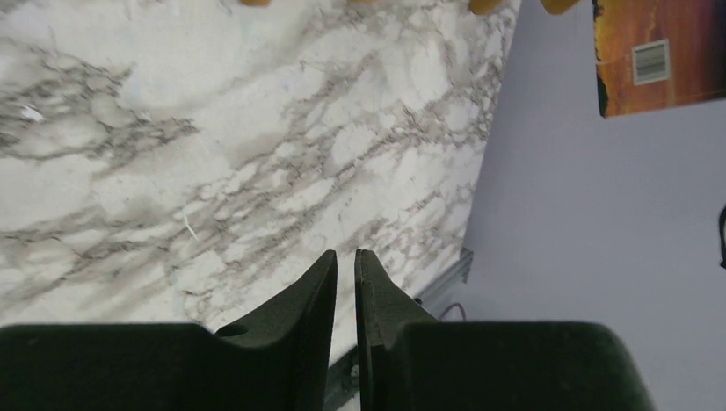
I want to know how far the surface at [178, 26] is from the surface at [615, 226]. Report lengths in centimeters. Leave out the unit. 70.5
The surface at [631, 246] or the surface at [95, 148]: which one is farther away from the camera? surface at [631, 246]
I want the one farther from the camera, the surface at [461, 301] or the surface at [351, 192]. surface at [461, 301]
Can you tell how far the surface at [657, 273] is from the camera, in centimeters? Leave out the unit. 63.2
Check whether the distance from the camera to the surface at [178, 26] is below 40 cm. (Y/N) Y
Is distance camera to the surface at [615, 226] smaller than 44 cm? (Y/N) N
